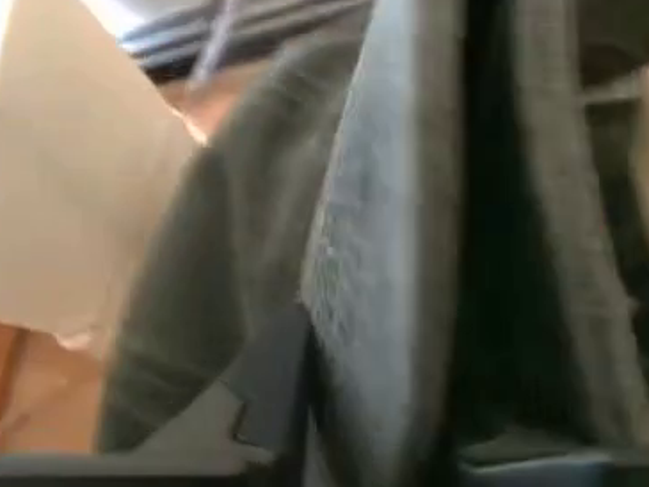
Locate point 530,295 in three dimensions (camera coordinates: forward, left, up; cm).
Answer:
(8.0, -2.8, -0.7)

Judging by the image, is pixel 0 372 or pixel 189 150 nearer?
pixel 189 150

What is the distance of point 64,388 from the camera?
0.30m

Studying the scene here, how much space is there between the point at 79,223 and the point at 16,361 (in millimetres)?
163

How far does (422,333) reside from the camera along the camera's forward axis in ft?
0.23

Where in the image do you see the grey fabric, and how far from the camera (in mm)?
[429, 240], 72 mm

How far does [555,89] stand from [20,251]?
6.87 inches

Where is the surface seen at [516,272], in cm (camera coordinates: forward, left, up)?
(8.2, -2.6, -0.4)

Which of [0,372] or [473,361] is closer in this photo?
[473,361]

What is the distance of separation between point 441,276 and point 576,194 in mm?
21

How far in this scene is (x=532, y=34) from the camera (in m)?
0.08

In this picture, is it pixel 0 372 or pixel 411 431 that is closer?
pixel 411 431

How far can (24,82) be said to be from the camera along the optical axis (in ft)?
0.57

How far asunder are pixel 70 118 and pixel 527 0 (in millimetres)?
157

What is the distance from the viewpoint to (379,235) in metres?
0.08

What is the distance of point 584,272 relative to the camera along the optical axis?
0.07 meters

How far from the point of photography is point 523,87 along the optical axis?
7.8 centimetres

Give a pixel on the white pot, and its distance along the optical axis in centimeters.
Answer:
(20, 187), 17.7 centimeters

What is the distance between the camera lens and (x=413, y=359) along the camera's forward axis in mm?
72
